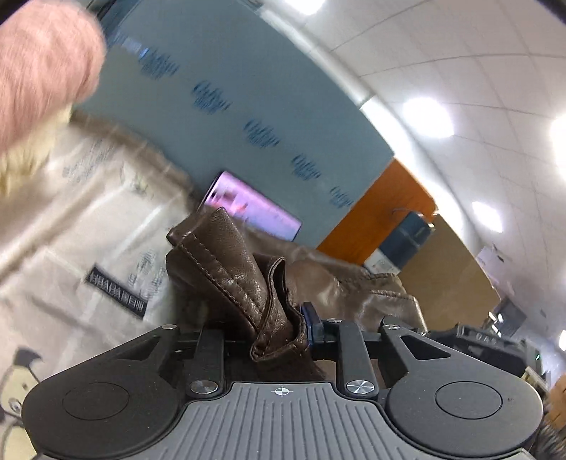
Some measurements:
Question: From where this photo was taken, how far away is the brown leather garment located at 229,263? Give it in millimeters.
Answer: 97 millimetres.

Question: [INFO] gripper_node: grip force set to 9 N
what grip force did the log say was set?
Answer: 9 N

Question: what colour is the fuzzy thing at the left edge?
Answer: pink

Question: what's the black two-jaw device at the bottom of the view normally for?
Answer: gripping and picking up objects

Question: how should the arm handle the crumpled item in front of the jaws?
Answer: Pinch a fold gently and lift slowly so the soft material doesn't get torn or snagged.

